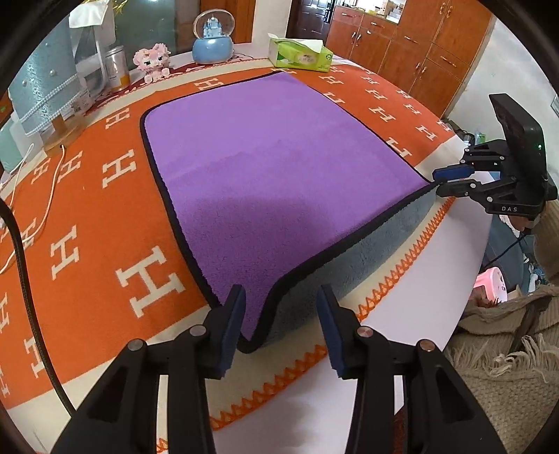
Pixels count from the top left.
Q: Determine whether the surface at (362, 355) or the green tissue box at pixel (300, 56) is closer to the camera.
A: the surface at (362, 355)
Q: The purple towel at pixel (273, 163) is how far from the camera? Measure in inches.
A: 8.1 inches
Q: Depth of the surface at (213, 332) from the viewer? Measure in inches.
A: 3.0 inches
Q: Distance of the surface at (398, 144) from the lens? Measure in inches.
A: 11.0 inches
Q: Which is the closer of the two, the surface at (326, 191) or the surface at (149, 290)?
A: the surface at (149, 290)
